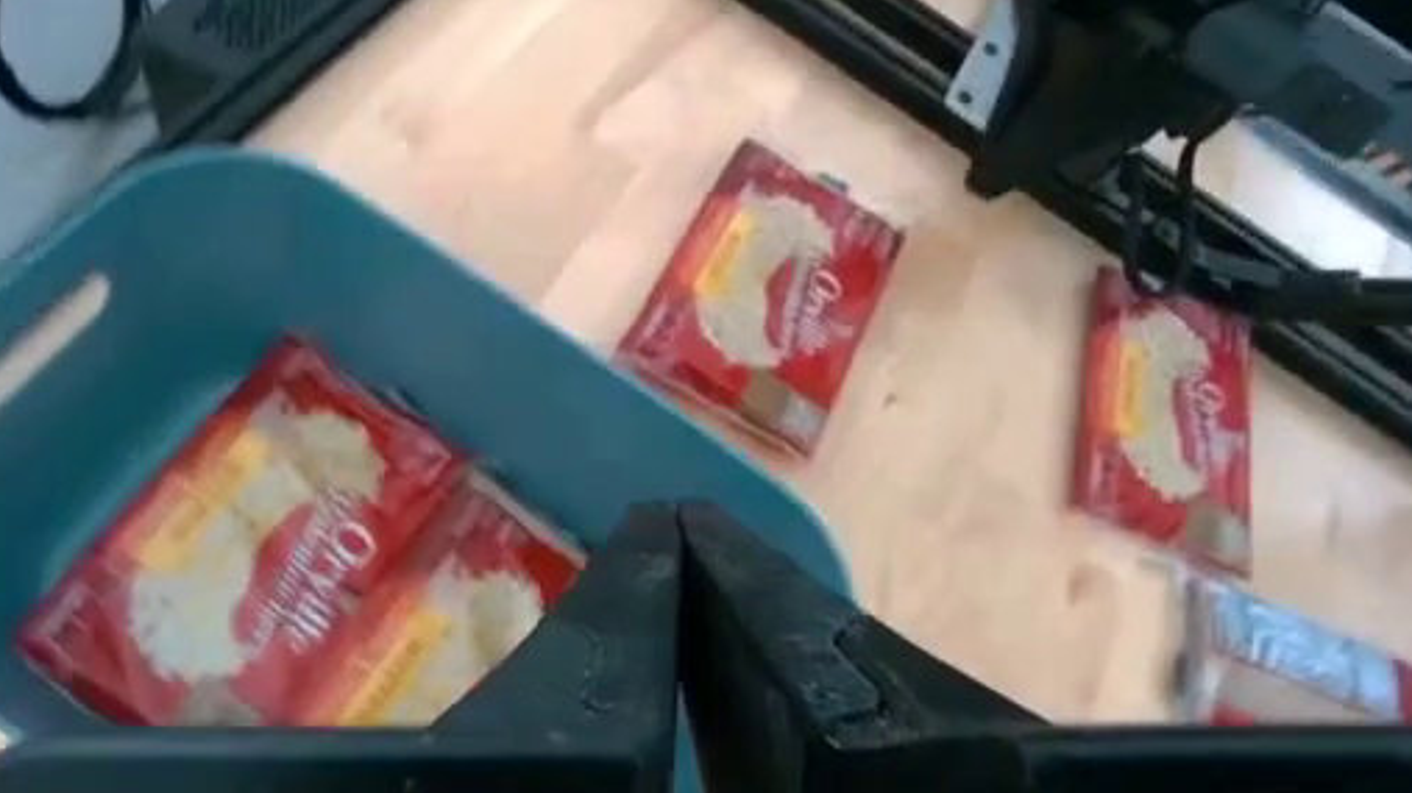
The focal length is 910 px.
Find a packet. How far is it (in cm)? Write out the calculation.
Pixel: (179, 633)
Edge pixels: (148, 484), (338, 629)
Span in pixels = sqrt((338 - 148)**2 + (629 - 484)**2) = 239 px
Real span ~ 8.9 cm
Depth = focal length * real span / span in pixels = 910 * 8.9 / 239 = 33.9 cm
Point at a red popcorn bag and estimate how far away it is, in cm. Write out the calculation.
Pixel: (742, 338)
Edge pixels: (678, 249), (857, 341)
Span in pixels = sqrt((857 - 678)**2 + (341 - 249)**2) = 201 px
Real span ~ 10.3 cm
Depth = focal length * real span / span in pixels = 910 * 10.3 / 201 = 46.6 cm
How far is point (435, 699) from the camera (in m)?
0.329
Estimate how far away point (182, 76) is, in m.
0.778
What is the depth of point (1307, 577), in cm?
48.8
